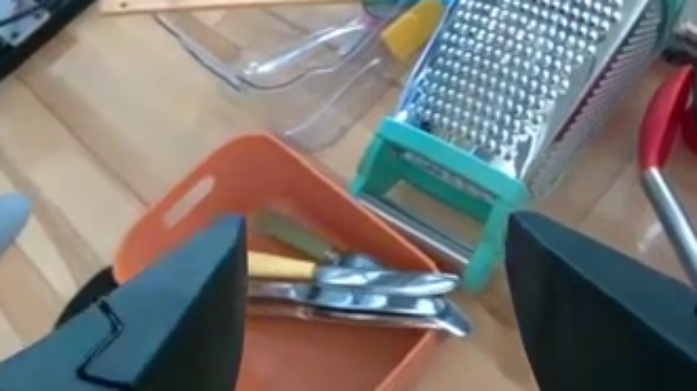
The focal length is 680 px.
For point (367, 377) and point (641, 322), whose distance to the camera is larger? Tell me briefly.

Probably point (367, 377).

How long would a straight line from point (443, 236) to point (662, 38) be? Tell me briefly.

I get 0.205 m.

Estimate the distance that separates point (87, 64) and point (367, 377). Tell me briefly.

0.432 m or so.

please estimate depth for point (662, 38)
Tell me briefly.

0.470 m.

Quick one: depth of point (443, 236)? Tell me briefly.

Maybe 0.459 m.

Q: distance between point (548, 312) and point (641, 322)? Tell me briefly.

Approximately 0.022 m.

camera to point (87, 64) distance pls
Tell me briefly.

It's about 0.677 m away.

If I'm looking through this camera, how far away is point (192, 389)? Tell me briefly.

0.076 m from the camera.

